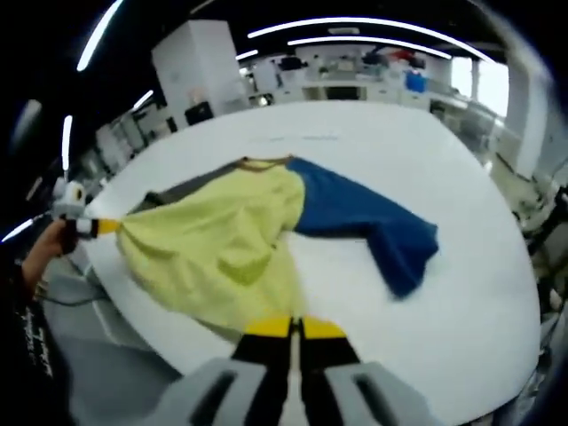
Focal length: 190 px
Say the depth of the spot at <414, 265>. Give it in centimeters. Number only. 17.4
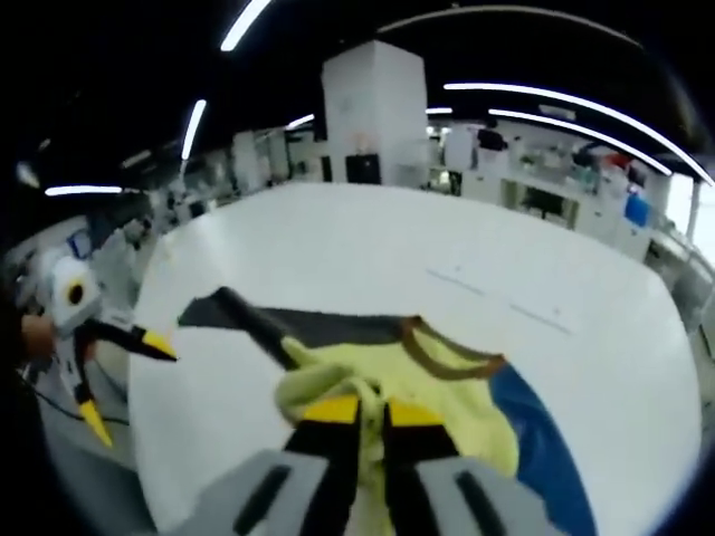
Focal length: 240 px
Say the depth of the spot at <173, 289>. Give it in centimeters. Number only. 45.6
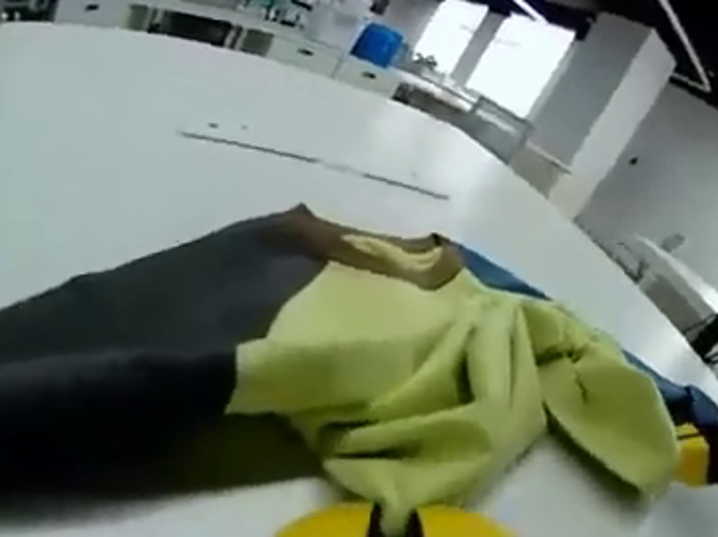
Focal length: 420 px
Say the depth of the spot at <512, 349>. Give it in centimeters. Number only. 17.8
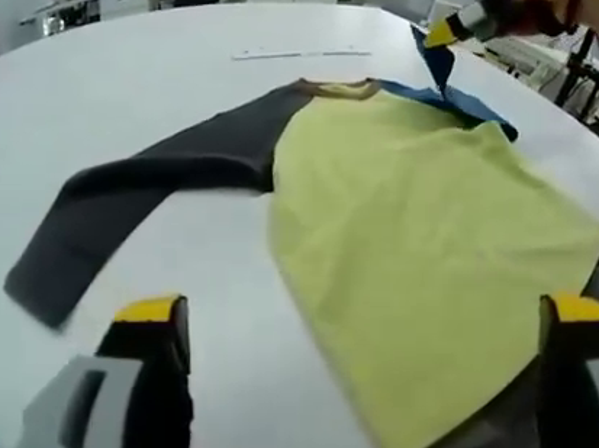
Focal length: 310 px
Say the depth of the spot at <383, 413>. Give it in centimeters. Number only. 15.4
